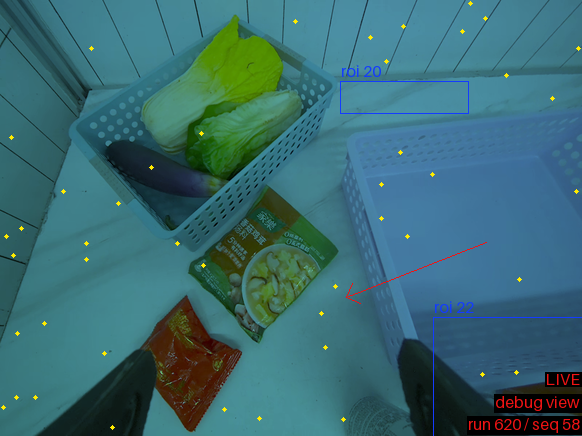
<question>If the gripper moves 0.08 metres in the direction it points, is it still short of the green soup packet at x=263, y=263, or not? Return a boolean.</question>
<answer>True</answer>
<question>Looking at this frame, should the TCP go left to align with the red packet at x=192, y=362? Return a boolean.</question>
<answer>True</answer>
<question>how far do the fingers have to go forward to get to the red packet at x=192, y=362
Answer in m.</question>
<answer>0.106 metres.</answer>
